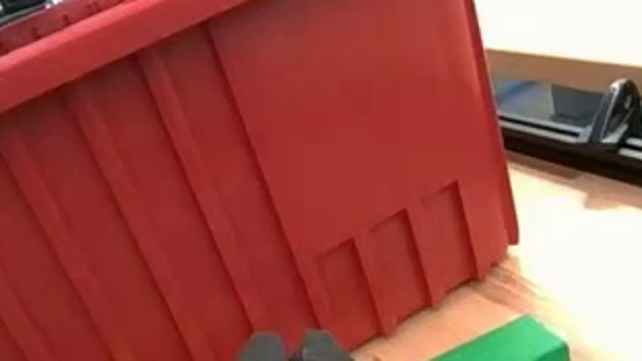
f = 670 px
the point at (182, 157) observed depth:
26.7 cm
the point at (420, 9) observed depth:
31.6 cm
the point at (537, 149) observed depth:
51.3 cm
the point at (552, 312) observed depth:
34.9 cm
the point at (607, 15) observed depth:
61.2 cm
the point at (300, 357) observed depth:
9.3 cm
